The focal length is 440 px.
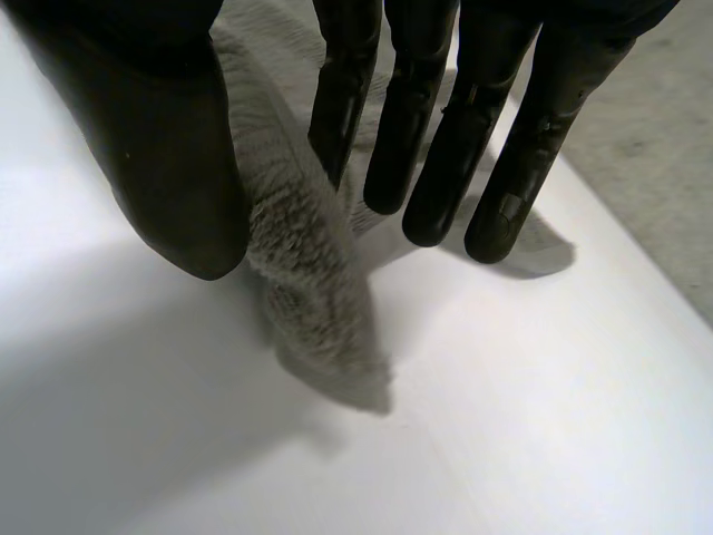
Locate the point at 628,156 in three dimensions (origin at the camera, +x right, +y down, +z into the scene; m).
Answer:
(0.364, -0.141, 0.572)

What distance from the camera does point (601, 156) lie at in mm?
593

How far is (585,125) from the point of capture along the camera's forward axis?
1.960 feet

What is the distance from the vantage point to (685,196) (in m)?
0.54

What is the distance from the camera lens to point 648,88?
0.55 m

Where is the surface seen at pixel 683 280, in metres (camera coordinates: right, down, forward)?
(0.426, 0.021, 0.560)

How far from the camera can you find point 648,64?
540 mm

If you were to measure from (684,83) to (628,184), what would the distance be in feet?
0.42

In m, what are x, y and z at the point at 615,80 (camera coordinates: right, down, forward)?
(0.341, -0.238, 0.564)

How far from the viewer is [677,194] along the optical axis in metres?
0.55

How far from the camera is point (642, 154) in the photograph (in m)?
0.56

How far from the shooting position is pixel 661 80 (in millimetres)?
535

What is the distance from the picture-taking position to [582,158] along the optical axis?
609 millimetres
